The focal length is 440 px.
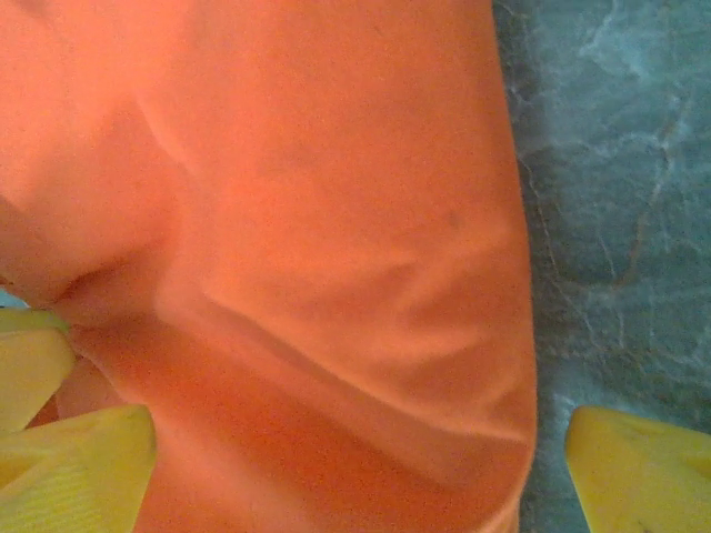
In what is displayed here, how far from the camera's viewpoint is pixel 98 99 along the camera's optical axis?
0.137 meters

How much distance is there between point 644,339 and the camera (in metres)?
0.098

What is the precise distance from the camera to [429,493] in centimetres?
11.9

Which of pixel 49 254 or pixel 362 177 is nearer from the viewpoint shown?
pixel 362 177

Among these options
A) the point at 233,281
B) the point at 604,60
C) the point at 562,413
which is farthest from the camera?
the point at 233,281

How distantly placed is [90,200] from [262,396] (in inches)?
3.47

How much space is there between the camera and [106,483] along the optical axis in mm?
78

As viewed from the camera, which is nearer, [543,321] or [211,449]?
[543,321]

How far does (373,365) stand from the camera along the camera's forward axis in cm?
12.2

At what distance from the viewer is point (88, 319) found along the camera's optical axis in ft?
0.498

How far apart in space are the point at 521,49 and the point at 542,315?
6.4 centimetres

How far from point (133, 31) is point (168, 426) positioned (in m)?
0.120

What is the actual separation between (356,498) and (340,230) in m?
0.075

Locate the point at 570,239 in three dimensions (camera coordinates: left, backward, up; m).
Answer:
(-0.049, -0.101, 0.006)

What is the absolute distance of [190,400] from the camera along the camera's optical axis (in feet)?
0.450

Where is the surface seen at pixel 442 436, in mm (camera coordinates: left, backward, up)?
(-23, -119, -48)

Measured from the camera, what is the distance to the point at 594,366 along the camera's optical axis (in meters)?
0.104

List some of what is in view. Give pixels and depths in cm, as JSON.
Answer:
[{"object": "orange cloth", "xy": [333, 244], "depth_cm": 12.2}]
